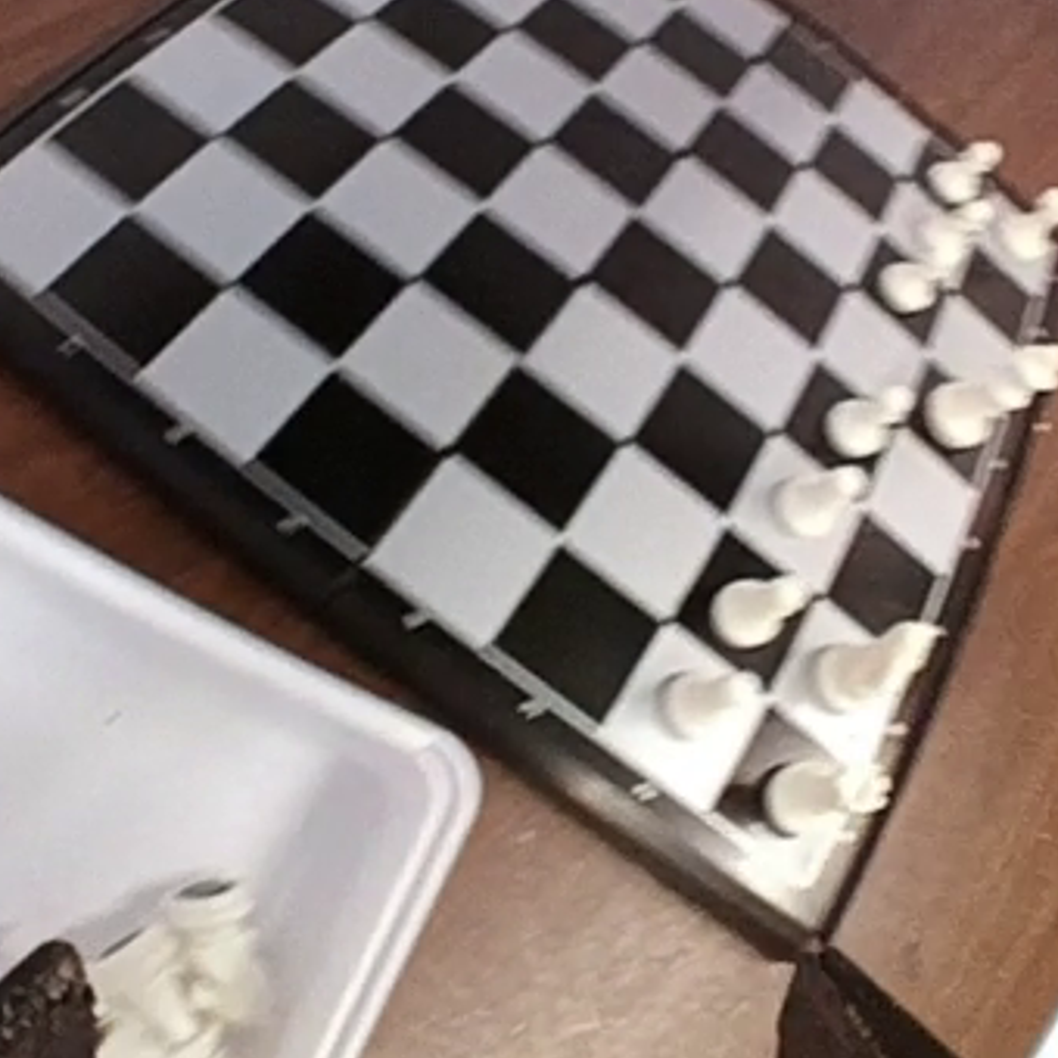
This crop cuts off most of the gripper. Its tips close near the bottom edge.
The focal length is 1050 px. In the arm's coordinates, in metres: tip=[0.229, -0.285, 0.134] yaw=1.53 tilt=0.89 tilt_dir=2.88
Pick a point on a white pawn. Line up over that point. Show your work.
White pawn: pixel (813, 505)
Going straight down, the gripper lands at: (290, 961)
Gap right in the image ≈ 0.124 m
Gap up in the image ≈ 0.107 m
Image right, in the arm's axes = (cos(yaw), sin(yaw)) = (cos(1.53), sin(1.53)) = (0.041, 0.999)
Image up, in the arm's axes = (-sin(yaw), cos(yaw)) = (-0.999, 0.041)
Move = gap right × image right + gap up × image up = 0.124 × (0.041, 0.999) + 0.107 × (-0.999, 0.041) = (-0.102, 0.128) m
Target = tip + move = (0.229, -0.285) + (-0.102, 0.128) = (0.127, -0.157) m
Distance to move = √((-0.102)² + 0.128²) = 0.164 m
Already lined up (within 0.02 m)? 0.164 ≥ 0.02, so no
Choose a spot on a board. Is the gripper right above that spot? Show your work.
Board: pixel (452, 250)
Going straight down, the gripper lands at: (290, 961)
Gap right in the image ≈ 0.029 m
Gap up in the image ≈ 0.167 m
Image right, in the arm's axes = (cos(yaw), sin(yaw)) = (cos(1.53), sin(1.53)) = (0.041, 0.999)
Image up, in the arm's axes = (-sin(yaw), cos(yaw)) = (-0.999, 0.041)
Move = gap right × image right + gap up × image up = 0.029 × (0.041, 0.999) + 0.167 × (-0.999, 0.041) = (-0.166, 0.036) m
Target = tip + move = (0.229, -0.285) + (-0.166, 0.036) = (0.063, -0.249) m
Distance to move = √((-0.166)² + 0.036²) = 0.170 m
Lined up (within 0.02 m)? 0.170 ≥ 0.02, so no
